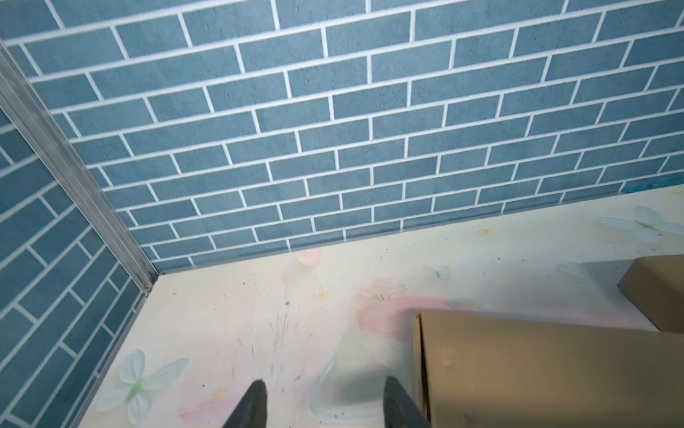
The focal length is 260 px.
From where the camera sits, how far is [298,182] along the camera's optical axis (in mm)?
503

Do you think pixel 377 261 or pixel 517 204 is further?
pixel 517 204

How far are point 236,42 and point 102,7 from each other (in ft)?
0.546

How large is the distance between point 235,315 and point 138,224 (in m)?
0.277

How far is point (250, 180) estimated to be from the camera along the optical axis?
19.20 inches

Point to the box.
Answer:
(547, 378)

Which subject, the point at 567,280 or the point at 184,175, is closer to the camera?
the point at 567,280

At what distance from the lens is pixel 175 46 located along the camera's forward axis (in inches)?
14.67

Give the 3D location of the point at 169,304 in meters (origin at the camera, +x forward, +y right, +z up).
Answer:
(0.451, -0.318, -0.154)

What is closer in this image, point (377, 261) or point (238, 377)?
point (238, 377)

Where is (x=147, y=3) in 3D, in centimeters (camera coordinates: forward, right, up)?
(34.7, -25.4, 25.4)

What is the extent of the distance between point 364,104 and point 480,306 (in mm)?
340

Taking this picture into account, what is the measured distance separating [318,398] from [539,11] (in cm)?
58.1

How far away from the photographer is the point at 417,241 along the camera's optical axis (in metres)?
0.520

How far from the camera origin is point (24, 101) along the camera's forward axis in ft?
1.173

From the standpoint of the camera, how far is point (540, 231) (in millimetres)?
512

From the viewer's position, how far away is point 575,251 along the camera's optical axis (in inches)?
18.36

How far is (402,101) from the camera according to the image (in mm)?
456
